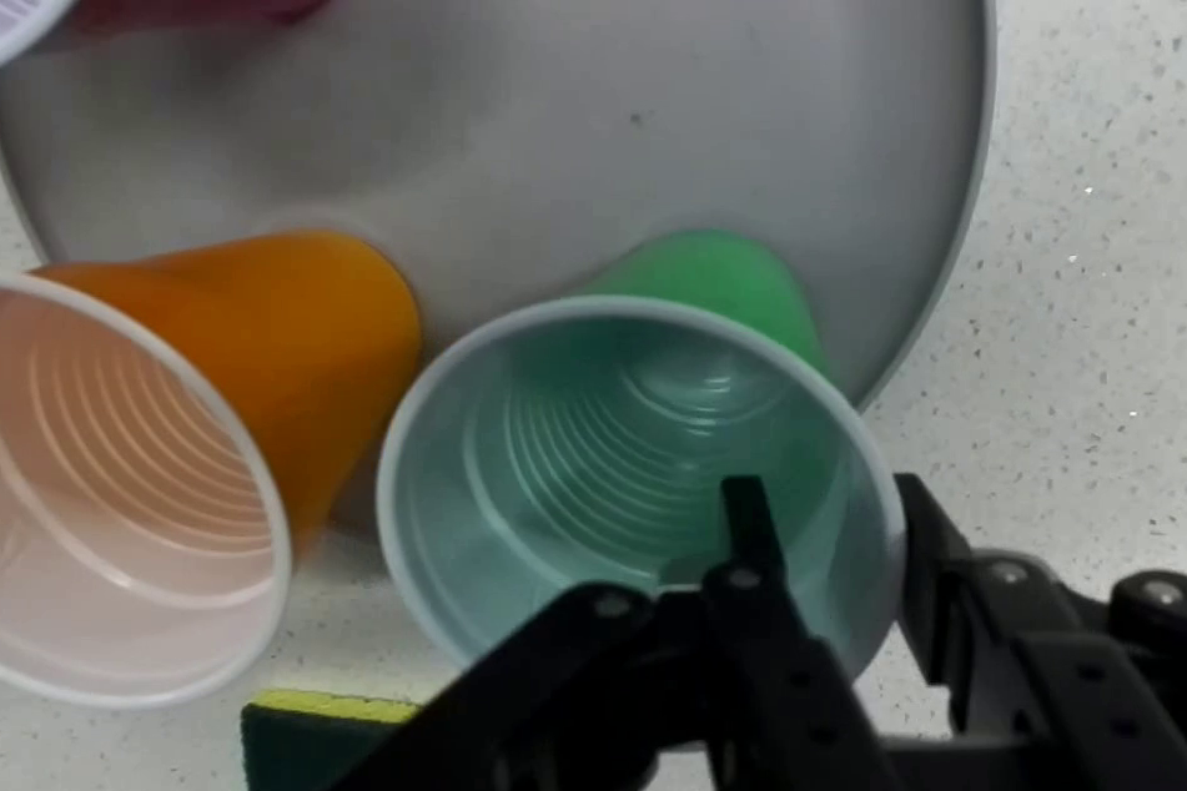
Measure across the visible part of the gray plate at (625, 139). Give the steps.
Physical span ≈ 26.8 cm
Edges: (20, 202), (970, 202)
Span in the image = 970 - 20 = 950 px
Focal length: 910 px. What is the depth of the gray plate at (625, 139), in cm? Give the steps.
Distance from the camera = focal length × physical span / span in the image = 910 × 26.8 / 950 = 25.7 cm
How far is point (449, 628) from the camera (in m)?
0.173
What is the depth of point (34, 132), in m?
0.258
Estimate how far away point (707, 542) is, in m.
0.208
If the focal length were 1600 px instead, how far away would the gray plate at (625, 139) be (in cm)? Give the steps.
Distance from the camera = focal length × physical span / span in the image = 1600 × 26.8 / 950 = 45.1 cm
